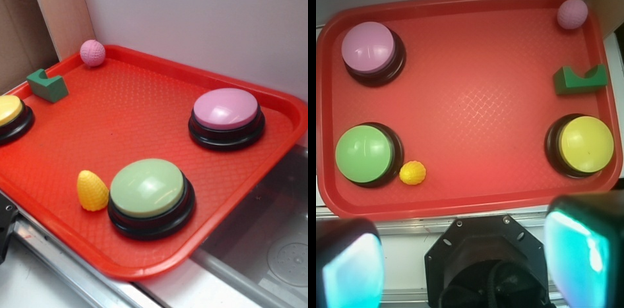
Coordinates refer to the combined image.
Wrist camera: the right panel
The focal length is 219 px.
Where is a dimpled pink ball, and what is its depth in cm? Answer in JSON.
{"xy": [572, 13], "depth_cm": 28.7}
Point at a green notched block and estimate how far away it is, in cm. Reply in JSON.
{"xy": [579, 80], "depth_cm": 28.5}
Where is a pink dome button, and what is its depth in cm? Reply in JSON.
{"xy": [368, 47], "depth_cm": 28.5}
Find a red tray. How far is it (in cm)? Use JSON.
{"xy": [463, 123], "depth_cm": 30.6}
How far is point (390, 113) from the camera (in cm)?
30.6
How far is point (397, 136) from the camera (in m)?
0.297
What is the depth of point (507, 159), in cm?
30.5
